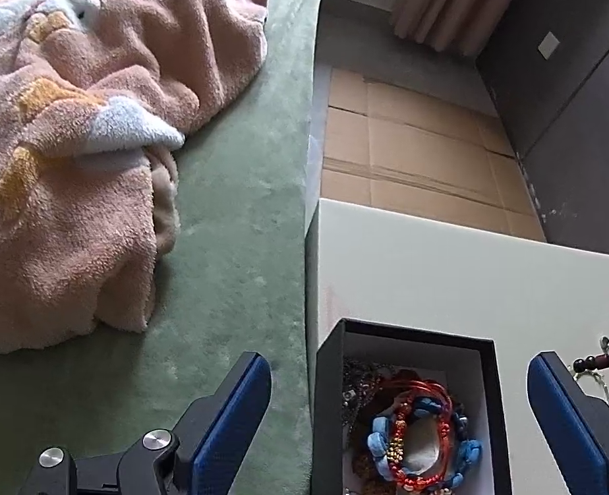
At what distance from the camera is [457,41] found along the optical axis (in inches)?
58.85

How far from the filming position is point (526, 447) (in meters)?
0.25

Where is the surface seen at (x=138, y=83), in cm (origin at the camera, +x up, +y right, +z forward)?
(12.9, -14.1, 29.2)

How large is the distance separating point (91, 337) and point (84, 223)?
7.3cm

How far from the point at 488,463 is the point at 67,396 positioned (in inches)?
10.29

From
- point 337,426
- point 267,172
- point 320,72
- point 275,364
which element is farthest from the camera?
point 320,72

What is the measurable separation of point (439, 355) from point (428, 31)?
1574 mm

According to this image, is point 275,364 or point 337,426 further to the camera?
point 275,364

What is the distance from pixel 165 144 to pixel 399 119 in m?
1.05

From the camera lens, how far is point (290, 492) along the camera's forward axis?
0.701ft

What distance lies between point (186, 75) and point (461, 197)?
35.83 inches

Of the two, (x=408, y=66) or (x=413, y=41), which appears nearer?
(x=408, y=66)

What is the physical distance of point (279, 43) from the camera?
48.4 cm

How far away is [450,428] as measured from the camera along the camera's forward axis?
0.691 ft

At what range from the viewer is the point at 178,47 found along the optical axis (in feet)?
1.13

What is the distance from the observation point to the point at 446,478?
0.20 meters

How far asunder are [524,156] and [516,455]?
1227 mm

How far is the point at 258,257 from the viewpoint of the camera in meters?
0.30

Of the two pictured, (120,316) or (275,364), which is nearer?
(120,316)

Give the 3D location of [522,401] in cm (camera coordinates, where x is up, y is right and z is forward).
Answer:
(-12.7, 17.0, 27.6)

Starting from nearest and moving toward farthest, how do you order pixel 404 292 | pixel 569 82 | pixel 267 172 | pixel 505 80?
pixel 404 292, pixel 267 172, pixel 569 82, pixel 505 80

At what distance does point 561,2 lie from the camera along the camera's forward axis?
3.374ft

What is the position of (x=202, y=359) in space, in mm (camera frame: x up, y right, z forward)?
(-70, -68, 249)
